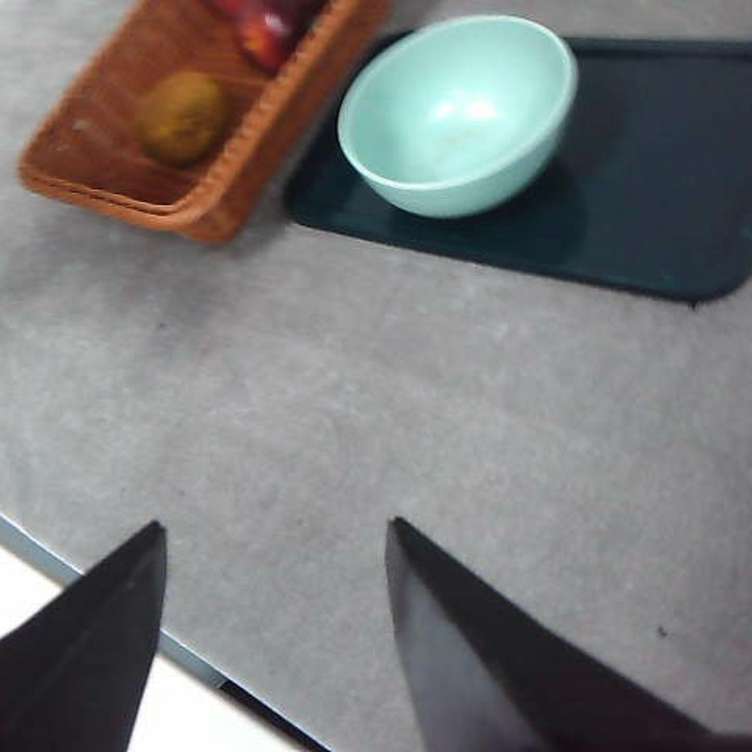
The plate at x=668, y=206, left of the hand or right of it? right
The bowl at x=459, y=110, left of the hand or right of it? right
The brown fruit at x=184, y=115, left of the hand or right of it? left
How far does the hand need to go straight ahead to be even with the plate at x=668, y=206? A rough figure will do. 26 cm
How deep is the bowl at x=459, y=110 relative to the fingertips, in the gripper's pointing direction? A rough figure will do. 35 cm
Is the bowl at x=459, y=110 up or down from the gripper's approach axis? up
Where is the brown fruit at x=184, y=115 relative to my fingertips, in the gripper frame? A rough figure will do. left: 6 cm / up: 6 cm / forward: 41 cm
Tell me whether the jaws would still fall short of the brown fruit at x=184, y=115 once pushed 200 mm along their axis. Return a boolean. true
